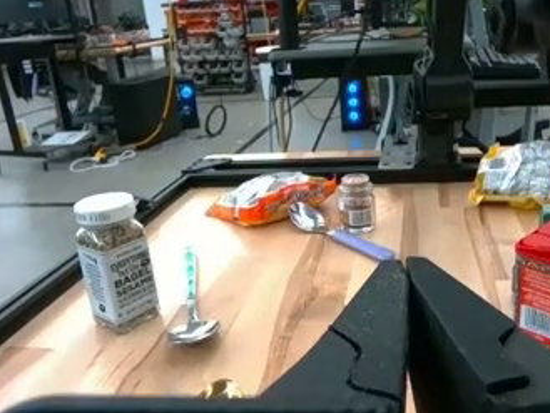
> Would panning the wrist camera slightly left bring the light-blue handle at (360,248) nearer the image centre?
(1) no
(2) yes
(1) no
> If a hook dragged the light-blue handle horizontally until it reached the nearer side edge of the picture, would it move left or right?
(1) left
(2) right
(2) right
